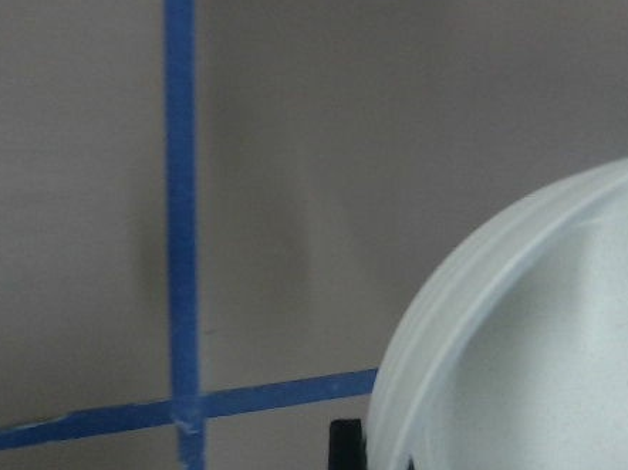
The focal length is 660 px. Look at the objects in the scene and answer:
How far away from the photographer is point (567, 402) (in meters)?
0.207

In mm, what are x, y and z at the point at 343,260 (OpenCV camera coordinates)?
(11, 10, 249)

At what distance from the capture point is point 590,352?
0.204 m

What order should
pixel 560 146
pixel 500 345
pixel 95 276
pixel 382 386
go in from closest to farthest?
pixel 382 386 → pixel 500 345 → pixel 95 276 → pixel 560 146

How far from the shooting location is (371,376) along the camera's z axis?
260mm

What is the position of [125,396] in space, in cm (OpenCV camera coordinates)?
(-6.6, 5.7, 23.2)

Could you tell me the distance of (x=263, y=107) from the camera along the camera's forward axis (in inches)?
9.05

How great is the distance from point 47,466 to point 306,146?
0.468ft

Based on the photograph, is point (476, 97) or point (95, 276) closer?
point (95, 276)

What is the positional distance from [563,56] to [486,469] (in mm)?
163

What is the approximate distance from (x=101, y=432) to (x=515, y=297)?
147mm

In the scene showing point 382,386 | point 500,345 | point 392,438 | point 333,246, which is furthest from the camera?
point 333,246

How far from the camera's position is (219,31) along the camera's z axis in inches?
8.70

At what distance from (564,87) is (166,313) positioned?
0.180m

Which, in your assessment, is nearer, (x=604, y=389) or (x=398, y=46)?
(x=604, y=389)

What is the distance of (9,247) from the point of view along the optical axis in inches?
8.34

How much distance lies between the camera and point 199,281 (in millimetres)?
233

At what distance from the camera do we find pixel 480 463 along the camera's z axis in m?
0.203

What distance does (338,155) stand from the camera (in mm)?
242

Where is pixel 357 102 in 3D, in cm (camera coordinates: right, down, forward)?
(1.6, -4.8, 24.0)

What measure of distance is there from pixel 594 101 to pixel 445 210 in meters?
0.080

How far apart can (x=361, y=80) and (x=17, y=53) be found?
0.377 feet

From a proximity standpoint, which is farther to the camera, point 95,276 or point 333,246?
point 333,246
